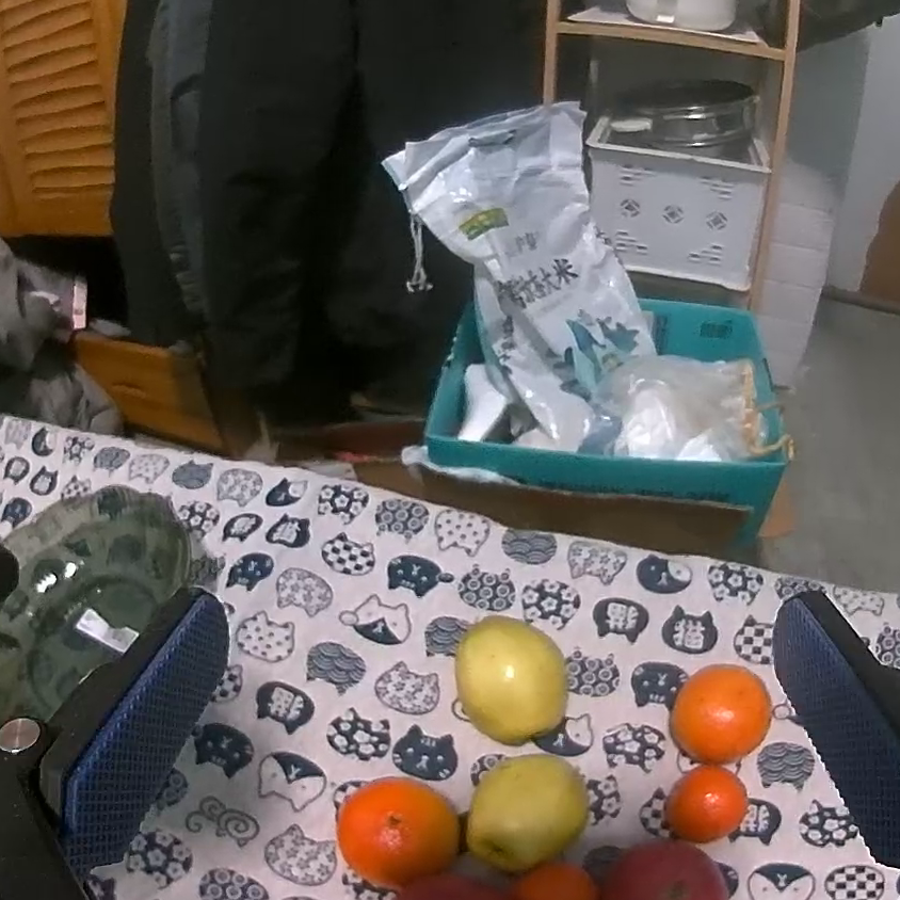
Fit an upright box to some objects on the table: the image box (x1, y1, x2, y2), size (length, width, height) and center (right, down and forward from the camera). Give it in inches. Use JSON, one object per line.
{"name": "orange fruit", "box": [671, 665, 772, 764], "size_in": [2.2, 2.0, 1.9], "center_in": [6.3, 6.8, 14.1]}

